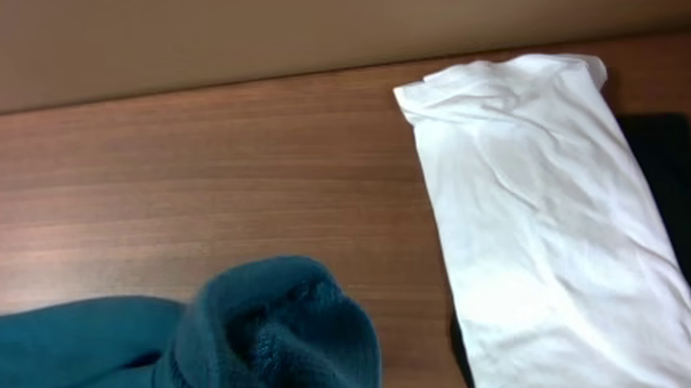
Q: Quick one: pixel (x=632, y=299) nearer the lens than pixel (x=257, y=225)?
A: Yes.
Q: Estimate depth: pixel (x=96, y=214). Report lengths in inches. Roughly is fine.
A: Roughly 20 inches.
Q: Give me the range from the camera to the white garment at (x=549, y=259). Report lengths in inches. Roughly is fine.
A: Roughly 17 inches.
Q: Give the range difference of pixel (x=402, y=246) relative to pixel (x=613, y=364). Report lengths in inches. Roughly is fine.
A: Roughly 3 inches.
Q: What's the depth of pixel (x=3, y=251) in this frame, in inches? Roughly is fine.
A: Roughly 20 inches.
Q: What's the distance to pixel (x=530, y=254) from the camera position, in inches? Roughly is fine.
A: Roughly 17 inches.
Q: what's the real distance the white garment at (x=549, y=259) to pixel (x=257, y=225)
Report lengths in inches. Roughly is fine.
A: Roughly 10 inches.
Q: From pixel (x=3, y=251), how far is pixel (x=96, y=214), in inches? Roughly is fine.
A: Roughly 4 inches.
